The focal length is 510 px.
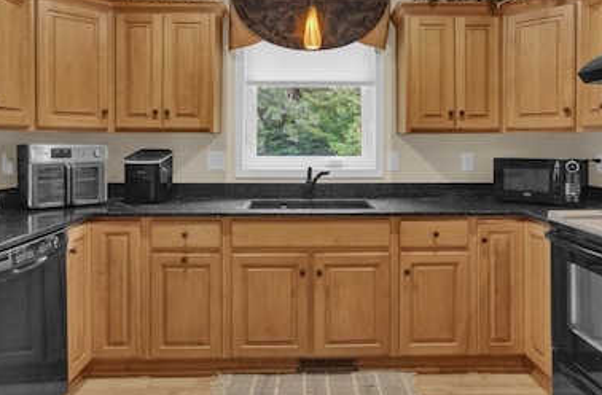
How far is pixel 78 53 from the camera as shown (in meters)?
2.88

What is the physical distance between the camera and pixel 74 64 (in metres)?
2.87

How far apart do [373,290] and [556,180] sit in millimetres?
1235

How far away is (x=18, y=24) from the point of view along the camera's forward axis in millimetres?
2615

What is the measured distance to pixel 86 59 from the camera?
9.54ft

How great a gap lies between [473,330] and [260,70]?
2.10m

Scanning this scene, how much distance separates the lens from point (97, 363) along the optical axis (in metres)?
2.90

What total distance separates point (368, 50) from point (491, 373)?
2148 mm

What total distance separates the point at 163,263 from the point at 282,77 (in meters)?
1.47

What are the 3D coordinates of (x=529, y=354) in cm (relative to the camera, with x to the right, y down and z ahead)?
(125, 85, 279)

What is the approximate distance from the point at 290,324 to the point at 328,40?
1769 mm

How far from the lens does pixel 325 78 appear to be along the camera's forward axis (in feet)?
11.3

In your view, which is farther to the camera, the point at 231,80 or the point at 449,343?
the point at 231,80

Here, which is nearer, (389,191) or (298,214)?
(298,214)

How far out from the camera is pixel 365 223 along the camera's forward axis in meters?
2.80

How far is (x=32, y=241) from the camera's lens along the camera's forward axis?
218 cm

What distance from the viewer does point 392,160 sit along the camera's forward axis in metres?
3.43

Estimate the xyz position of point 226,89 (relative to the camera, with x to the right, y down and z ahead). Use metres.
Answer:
(-0.50, -0.73, 3.38)

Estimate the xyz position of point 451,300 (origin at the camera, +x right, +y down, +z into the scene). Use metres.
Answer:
(0.84, 0.57, 2.85)

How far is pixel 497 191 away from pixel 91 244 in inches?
94.8
